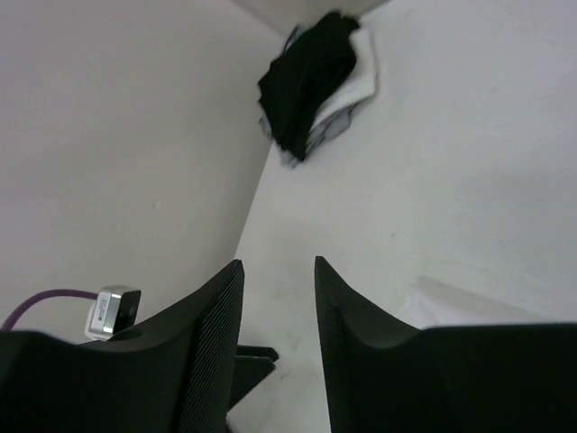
> How far away does pixel (403, 103) sit from the point where this was shot?
(a) 0.442m
(b) 0.303m
a
> Distance from camera: which is greater, pixel (340, 292) or the clothes at (311, 79)?
(a) the clothes at (311, 79)
(b) pixel (340, 292)
a
> What's the depth of pixel (425, 94) in this frame?
(a) 0.290m
(b) 0.416m
(c) 0.203m
b
> So how far away from us is pixel (499, 80) in this picture?
(a) 0.164m
(b) 0.340m
b
> When you look at this picture and think about how far things are from the camera, which would you say is nearer, pixel (190, 312) or pixel (53, 225)?
(a) pixel (53, 225)
(b) pixel (190, 312)
b
> Camera-to-pixel (463, 290) range?
(a) 0.637m
(b) 0.307m
b
> Any idea how far pixel (403, 103) is from the clothes at (311, 79)?
(a) 0.278m
(b) 0.133m
(c) 0.192m
(d) 0.092m
b
